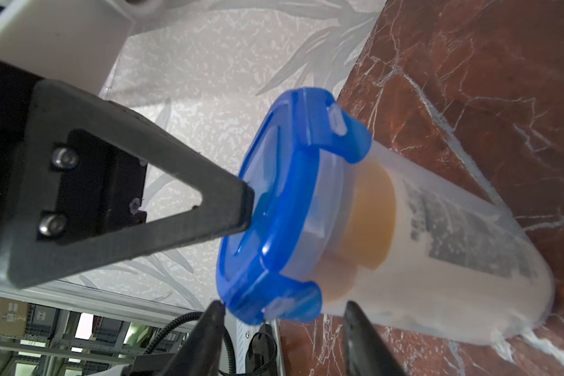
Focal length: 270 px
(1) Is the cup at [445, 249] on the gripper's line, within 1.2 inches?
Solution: nope
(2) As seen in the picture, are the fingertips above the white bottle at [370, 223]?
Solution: Nope.
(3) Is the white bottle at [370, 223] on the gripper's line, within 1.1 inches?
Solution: nope
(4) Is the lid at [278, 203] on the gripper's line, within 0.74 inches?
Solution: nope
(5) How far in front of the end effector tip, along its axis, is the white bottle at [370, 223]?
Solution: It's 1.1 centimeters.
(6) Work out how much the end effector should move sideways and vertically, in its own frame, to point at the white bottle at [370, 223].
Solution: Move 3.0 centimeters to the right and 2.8 centimeters up.
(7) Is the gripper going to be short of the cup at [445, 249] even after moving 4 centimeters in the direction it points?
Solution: nope
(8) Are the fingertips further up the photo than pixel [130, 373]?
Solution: Yep.
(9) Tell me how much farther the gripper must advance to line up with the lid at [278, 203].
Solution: Close to 0.9 centimeters.
